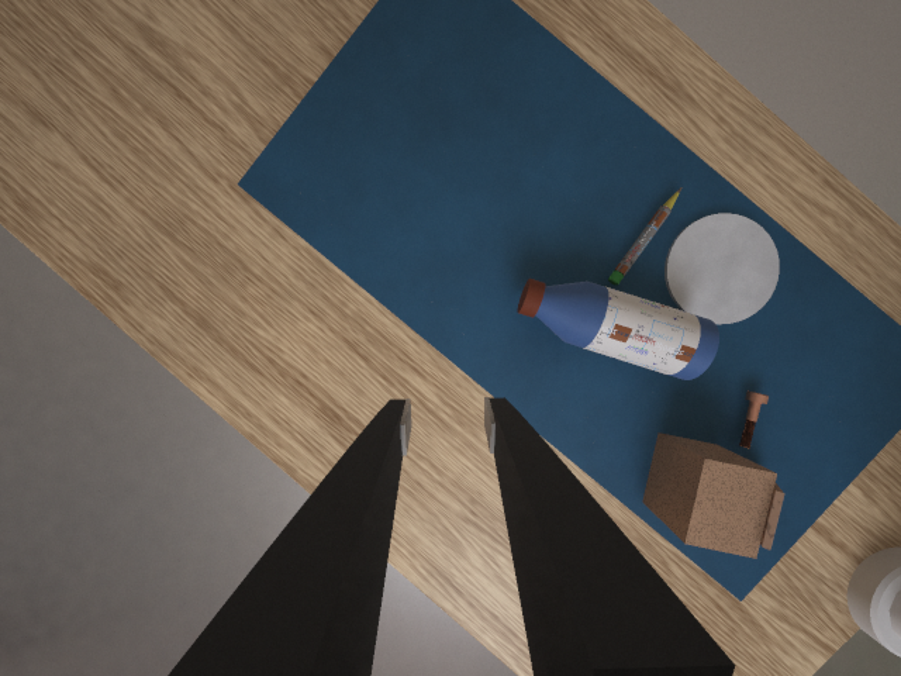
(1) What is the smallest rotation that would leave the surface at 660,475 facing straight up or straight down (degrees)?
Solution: 90 degrees.
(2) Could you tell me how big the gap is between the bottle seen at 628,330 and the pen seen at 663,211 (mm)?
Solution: 14 mm.
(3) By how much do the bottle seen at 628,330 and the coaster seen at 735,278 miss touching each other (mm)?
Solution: 11 mm.
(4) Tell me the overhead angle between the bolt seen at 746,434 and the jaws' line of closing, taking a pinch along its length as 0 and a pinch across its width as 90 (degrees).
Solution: 77 degrees.
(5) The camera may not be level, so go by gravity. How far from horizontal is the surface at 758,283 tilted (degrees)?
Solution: 0 degrees.
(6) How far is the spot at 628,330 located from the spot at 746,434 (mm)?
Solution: 161 mm.
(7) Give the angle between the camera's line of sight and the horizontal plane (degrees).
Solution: 87 degrees.
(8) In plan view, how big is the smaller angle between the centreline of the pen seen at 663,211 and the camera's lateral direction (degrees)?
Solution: 55 degrees.
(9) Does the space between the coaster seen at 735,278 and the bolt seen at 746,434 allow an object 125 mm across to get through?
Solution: No.
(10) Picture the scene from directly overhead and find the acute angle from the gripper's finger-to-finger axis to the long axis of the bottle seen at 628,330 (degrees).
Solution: 18 degrees.
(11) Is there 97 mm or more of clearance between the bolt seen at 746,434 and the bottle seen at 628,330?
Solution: No.
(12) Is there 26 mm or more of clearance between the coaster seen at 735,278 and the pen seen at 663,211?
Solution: No.
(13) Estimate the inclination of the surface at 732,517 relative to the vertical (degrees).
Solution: 90 degrees.
